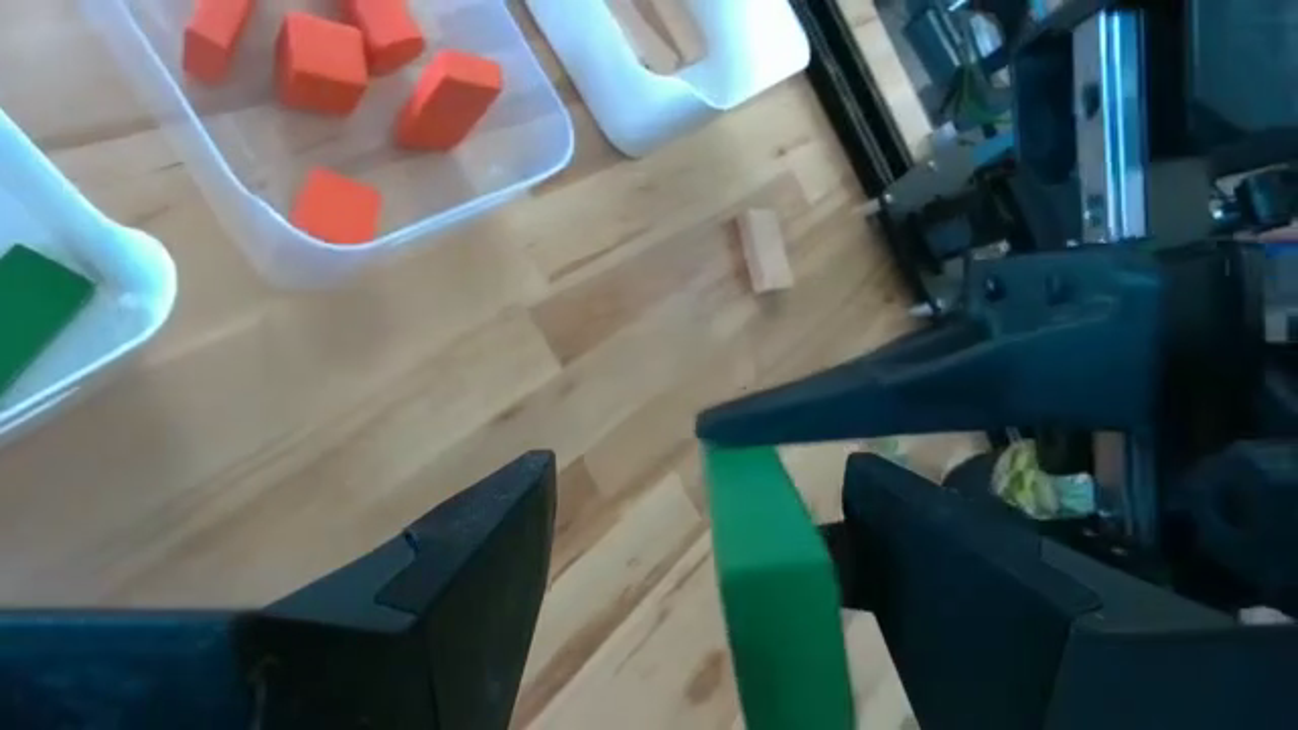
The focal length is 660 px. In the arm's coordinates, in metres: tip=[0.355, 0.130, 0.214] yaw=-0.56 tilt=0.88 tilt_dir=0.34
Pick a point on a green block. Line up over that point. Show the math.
Green block: pixel (777, 578)
Spot straight below the gripper: (714, 485)
Gap right in the picture ≈ -0.008 m, ignoring height (the point only appears right of the landing spot because of the viewpoint)
Gap up in the picture ≈ -0.016 m
Picture right, in the arm's axes = (cos(yaw), sin(yaw)) = (cos(-0.56), sin(-0.56)) = (0.847, -0.531)
Picture up, in the arm's axes = (-sin(yaw), cos(yaw)) = (0.531, 0.847)
Move = gap right * picture right + gap up * picture up = -0.008 * (0.847, -0.531) + (-0.016) * (0.531, 0.847) = (-0.015, -0.009) m
Target = tip + move = (0.355, 0.130) + (-0.015, -0.009) = (0.340, 0.121) m
Distance to move = sqrt((-0.015)^2 + (-0.009)^2) = 0.017 m
Lined up before the move (within 0.02 m)? 0.017 < 0.02, so yes
